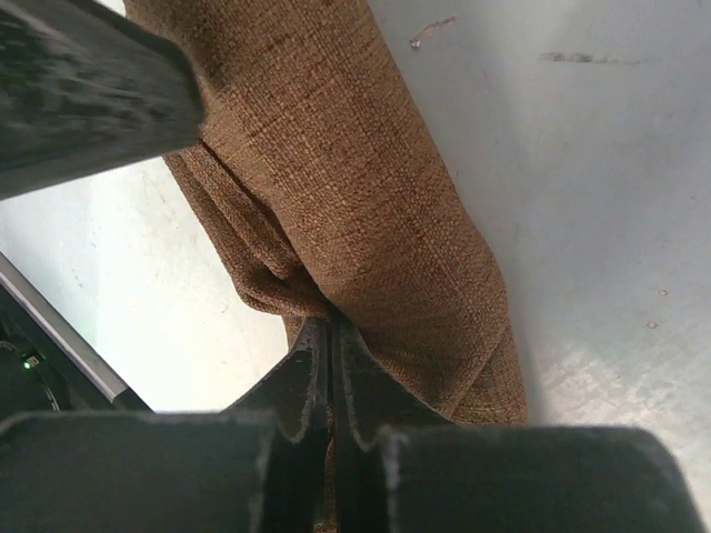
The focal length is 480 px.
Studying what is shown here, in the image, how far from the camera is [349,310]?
0.13 meters

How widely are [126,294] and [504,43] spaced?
0.20m

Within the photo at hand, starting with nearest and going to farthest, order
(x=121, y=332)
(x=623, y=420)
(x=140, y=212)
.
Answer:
(x=623, y=420), (x=140, y=212), (x=121, y=332)

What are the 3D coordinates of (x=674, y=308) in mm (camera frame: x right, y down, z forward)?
(69, 9, 105)

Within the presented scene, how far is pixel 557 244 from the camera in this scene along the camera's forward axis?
0.11 metres

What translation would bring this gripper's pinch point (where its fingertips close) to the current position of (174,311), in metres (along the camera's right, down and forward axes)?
(-0.074, 0.003, 0.063)

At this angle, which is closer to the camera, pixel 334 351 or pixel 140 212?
pixel 334 351

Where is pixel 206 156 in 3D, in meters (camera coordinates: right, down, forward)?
(-0.039, -0.029, 0.123)

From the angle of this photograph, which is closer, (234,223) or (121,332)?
(234,223)

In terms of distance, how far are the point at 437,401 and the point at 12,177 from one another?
0.349 feet

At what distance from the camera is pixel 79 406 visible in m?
0.30

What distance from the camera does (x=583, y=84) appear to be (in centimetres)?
9.6

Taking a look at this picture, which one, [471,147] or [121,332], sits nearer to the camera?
[471,147]

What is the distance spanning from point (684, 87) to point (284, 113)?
0.08 metres

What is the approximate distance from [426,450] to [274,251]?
0.11 m

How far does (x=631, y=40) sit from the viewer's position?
0.294 feet

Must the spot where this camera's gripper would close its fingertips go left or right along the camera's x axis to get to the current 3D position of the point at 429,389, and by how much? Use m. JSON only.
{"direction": "right", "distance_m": 0.027}

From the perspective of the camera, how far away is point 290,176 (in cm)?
11.1

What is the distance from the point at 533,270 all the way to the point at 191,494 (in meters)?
0.10

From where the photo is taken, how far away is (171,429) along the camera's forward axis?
0.03 meters

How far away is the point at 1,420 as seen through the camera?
273 mm

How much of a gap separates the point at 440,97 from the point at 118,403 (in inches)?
10.55

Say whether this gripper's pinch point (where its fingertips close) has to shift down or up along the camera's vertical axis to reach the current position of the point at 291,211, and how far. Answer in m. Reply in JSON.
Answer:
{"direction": "up", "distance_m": 0.030}

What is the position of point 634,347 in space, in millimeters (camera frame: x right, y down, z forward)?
(65, 19, 113)

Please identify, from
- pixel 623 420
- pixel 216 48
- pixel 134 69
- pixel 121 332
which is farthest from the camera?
pixel 121 332

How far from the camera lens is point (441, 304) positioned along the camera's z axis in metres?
0.12

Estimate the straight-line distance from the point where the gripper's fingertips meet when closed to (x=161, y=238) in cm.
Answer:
8.9
